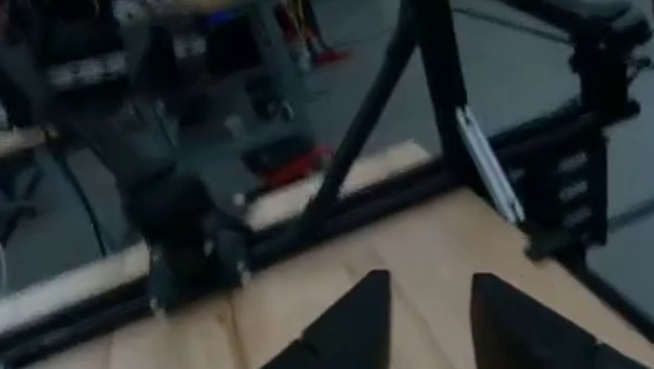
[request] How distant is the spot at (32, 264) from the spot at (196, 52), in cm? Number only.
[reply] 292.2
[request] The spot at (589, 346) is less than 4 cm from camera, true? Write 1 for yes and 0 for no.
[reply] 0
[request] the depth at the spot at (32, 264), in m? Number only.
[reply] 2.950
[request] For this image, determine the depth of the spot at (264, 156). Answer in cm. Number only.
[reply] 289.5
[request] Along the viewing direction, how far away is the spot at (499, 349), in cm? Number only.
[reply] 8.3
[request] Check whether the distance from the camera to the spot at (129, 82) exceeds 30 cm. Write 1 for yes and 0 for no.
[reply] 1
